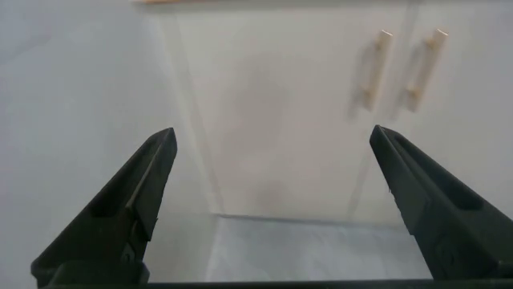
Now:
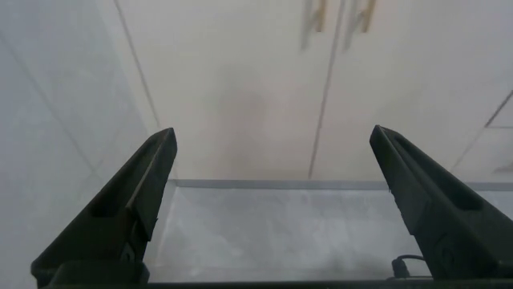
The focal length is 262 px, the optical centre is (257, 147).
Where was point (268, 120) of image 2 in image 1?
[312, 173]
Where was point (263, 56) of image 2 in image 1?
[312, 124]
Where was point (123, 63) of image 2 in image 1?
[185, 126]
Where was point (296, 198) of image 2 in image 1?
[333, 236]
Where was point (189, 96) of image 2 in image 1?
[241, 152]
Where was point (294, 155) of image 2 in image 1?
[334, 202]
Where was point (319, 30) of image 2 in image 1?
[366, 107]
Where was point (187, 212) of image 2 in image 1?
[230, 244]
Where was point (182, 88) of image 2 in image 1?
[235, 146]
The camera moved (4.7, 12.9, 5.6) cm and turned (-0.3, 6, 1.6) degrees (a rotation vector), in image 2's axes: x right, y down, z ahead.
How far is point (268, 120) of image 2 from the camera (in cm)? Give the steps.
In image 1: (312, 173)
Lens distortion: small
Corrected for the turn = (312, 173) rotated by (0.3, -6, -1.6) degrees = (285, 170)
Parallax in y = 170 - 120 = 50 px
Pixels from centre = 170 - 147 = 23 px
Depth = (focal length * move down - pixels from centre * move ahead) / parallax = (262 * 12.9 - 23 * 5.6) / 50 = (3379.8 - 128.8) / 50 = 3251 / 50 = 65.0 cm
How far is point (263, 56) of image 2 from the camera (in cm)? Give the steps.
In image 1: (312, 124)
Lens distortion: small
Corrected for the turn = (312, 124) rotated by (0.3, -6, -1.6) degrees = (283, 122)
Parallax in y = 122 - 56 = 66 px
Pixels from centre = 122 - 147 = -25 px
Depth = (focal length * move down - pixels from centre * move ahead) / parallax = (262 * 12.9 - (-25) * 5.6) / 66 = (3379.8 - (-140)) / 66 = 3519.8 / 66 = 53.3 cm
